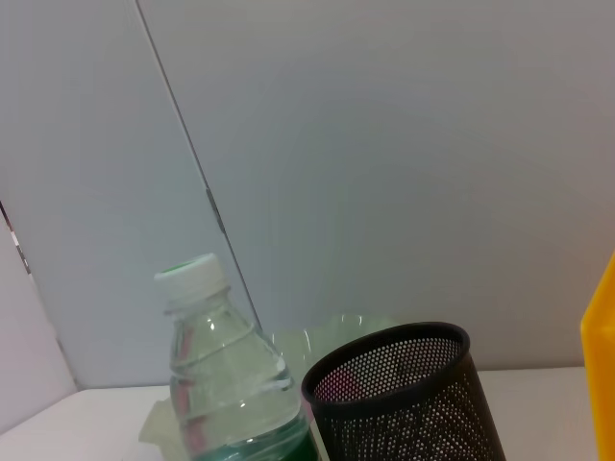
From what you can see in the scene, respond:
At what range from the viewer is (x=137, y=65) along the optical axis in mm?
578

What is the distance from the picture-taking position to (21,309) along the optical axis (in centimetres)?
81.0

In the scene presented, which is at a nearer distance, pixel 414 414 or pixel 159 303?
pixel 414 414

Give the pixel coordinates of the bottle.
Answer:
(226, 385)

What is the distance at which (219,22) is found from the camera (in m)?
0.51

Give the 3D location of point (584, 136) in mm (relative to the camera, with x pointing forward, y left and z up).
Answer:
(377, -174, 61)

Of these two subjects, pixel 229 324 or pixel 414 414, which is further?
pixel 229 324

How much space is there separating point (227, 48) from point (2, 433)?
0.59 metres

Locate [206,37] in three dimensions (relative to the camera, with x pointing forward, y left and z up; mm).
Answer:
(520, 96, 172)

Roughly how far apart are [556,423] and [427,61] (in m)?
0.26

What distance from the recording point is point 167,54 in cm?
55.2

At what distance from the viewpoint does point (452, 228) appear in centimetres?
44.7

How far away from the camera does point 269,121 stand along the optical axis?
51.1 centimetres

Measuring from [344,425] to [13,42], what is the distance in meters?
0.64

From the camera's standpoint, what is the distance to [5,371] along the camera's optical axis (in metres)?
0.78

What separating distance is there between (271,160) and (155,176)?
0.16 metres

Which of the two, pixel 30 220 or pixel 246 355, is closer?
pixel 246 355

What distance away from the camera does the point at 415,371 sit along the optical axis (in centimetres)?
30.7
